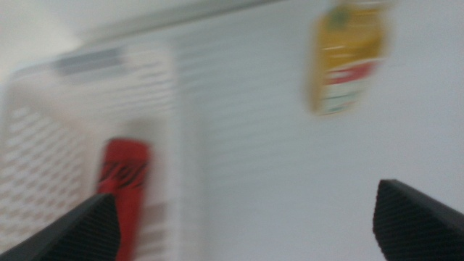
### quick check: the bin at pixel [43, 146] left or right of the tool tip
Easy: left.

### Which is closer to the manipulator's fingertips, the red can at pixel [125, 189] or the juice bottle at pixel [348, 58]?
Nearer: the juice bottle

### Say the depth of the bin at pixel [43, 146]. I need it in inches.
Depth: 14.5 inches.

